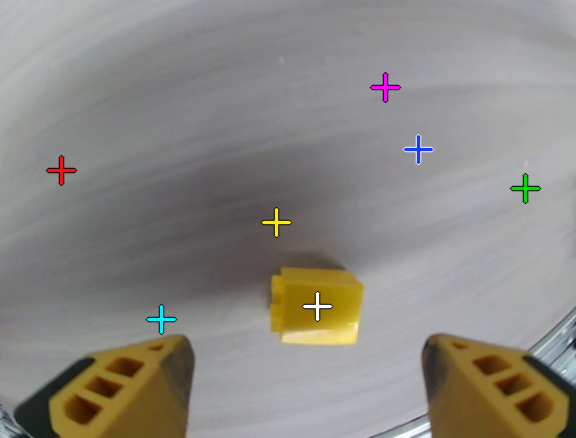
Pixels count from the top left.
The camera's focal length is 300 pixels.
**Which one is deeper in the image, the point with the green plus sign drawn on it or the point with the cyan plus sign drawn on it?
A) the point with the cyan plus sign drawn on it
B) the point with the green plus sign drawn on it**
B

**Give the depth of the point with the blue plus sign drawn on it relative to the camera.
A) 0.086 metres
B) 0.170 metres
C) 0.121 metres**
B

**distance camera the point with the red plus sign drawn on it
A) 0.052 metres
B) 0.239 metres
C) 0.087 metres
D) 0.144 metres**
D

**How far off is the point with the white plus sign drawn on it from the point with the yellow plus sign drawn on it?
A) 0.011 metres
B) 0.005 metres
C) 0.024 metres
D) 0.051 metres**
D

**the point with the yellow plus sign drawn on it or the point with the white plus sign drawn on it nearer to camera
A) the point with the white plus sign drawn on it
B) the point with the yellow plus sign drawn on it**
A

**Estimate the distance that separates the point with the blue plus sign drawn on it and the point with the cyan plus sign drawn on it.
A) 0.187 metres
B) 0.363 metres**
A

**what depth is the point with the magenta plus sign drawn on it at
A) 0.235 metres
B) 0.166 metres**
B

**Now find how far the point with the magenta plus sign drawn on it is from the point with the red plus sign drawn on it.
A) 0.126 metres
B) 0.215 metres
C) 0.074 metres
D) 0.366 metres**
B

